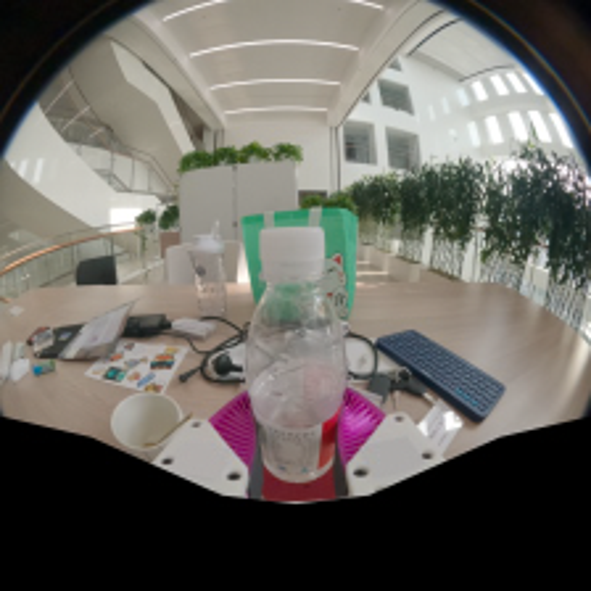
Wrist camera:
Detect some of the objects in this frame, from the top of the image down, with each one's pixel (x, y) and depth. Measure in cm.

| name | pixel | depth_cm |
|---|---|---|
| green potted plant | [283, 151] | 257.9 |
| green potted plant | [254, 151] | 252.1 |
| green potted plant | [228, 154] | 251.5 |
| green potted plant | [201, 159] | 247.3 |
| green potted plant | [455, 188] | 198.0 |
| green potted plant | [333, 199] | 271.6 |
| green potted plant | [310, 201] | 271.9 |
| green potted plant | [415, 207] | 280.9 |
| green potted plant | [170, 217] | 275.0 |
| green potted plant | [146, 222] | 266.1 |
| green bag | [341, 228] | 48.3 |
| clear water bottle | [207, 254] | 48.6 |
| sticker sheet | [133, 365] | 34.1 |
| black power cable | [222, 365] | 33.6 |
| blue keyboard | [468, 389] | 25.9 |

